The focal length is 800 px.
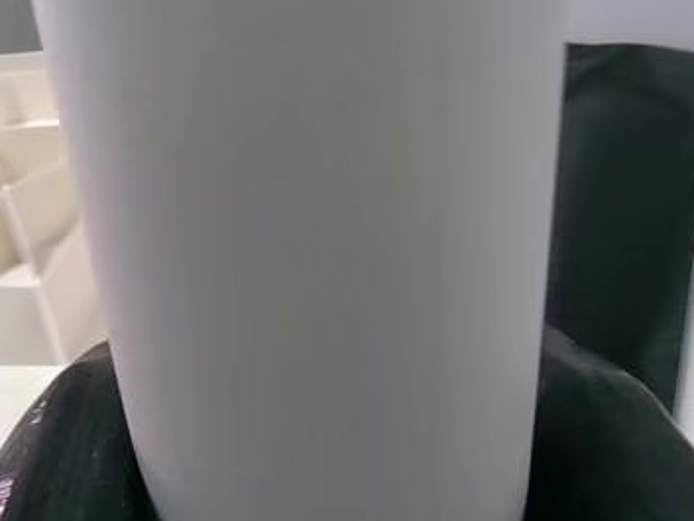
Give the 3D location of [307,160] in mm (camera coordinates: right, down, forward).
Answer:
(-3, -6, 51)

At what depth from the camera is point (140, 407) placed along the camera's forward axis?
0.060 meters

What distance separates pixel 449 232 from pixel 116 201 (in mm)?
23

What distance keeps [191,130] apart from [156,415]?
22 millimetres

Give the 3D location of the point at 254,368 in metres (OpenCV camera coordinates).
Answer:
(-0.006, 0.007, 0.054)

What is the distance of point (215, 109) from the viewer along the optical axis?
5.0cm

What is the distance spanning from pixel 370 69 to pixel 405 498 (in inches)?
1.18

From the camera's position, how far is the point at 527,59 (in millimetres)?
55

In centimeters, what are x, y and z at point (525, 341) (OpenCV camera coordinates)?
(1.3, 0.6, 6.1)

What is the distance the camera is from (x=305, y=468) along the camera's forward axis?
56 millimetres

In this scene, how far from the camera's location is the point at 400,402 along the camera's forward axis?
5.6 centimetres

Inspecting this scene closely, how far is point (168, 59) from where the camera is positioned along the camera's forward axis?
50mm

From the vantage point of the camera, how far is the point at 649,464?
0.209ft

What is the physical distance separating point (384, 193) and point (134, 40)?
1.9cm

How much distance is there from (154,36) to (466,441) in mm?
35

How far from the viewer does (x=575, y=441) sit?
0.068 meters

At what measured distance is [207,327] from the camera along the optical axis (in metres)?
0.054
